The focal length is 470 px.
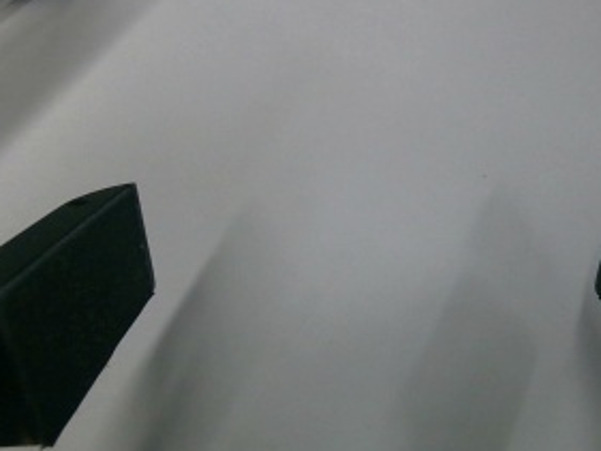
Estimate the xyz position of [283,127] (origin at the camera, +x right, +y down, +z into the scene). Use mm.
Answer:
(-5, -29, 138)

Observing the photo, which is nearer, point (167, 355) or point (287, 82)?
point (167, 355)

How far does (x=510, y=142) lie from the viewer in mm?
132

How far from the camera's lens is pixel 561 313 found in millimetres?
110

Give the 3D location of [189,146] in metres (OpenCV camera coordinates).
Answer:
(-0.032, -0.023, 0.136)

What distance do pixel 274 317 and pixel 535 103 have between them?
0.102 m

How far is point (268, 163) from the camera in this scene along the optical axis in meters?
0.133

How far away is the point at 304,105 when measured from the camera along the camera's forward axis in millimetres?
141

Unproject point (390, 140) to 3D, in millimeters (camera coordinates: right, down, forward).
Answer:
(27, -25, 134)

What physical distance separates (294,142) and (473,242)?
5.8cm

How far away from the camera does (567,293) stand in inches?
4.41

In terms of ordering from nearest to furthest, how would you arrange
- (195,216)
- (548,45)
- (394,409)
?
(394,409)
(195,216)
(548,45)

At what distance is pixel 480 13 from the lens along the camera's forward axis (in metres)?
0.154

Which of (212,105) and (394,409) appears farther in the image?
(212,105)

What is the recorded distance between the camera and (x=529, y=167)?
128mm

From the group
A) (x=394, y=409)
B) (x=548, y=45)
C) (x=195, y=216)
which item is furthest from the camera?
(x=548, y=45)

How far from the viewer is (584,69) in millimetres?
142

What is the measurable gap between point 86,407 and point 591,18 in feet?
0.632

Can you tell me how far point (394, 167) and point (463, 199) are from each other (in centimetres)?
2.1

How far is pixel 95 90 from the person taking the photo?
0.481 ft

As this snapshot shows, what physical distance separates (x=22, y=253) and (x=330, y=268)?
7.0cm
